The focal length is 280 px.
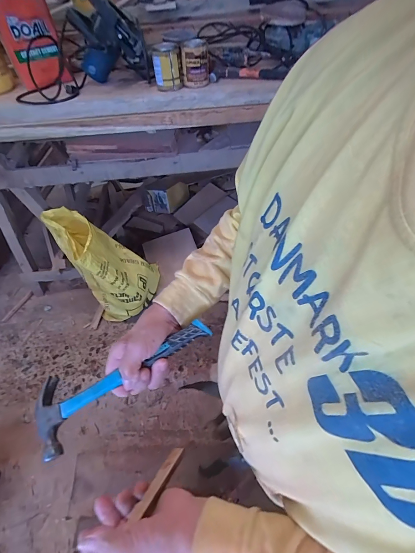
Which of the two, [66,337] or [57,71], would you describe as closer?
[57,71]

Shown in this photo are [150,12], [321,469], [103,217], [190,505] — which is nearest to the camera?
[321,469]

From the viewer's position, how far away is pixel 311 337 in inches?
7.55

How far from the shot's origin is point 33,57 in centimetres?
94.4

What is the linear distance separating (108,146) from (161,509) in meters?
1.122

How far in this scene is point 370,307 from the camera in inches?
5.80

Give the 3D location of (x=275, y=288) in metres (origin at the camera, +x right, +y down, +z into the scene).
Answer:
(0.054, 0.009, 0.220)

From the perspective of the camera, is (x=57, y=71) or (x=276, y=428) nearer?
(x=276, y=428)

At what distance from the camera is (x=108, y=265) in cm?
117.7

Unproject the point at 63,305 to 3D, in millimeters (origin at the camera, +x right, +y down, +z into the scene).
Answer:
(-805, 163, 1560)

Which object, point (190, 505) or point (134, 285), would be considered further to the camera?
point (134, 285)

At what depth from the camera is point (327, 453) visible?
0.648 feet

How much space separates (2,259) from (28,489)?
1.343 metres

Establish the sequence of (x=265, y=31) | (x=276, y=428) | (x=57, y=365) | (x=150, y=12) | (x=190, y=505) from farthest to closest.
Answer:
1. (x=57, y=365)
2. (x=150, y=12)
3. (x=265, y=31)
4. (x=190, y=505)
5. (x=276, y=428)

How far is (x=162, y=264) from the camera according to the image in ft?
5.362

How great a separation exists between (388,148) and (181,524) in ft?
1.346

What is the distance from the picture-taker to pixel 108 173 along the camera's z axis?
3.721 feet

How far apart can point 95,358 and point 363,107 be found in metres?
1.441

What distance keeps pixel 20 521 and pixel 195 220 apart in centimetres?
163.7

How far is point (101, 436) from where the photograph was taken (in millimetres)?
1183

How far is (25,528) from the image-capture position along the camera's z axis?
103.8 centimetres

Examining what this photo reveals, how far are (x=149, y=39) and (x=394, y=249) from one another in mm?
1301

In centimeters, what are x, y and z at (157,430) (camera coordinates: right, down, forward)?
(-21.5, 66.2, 119.9)
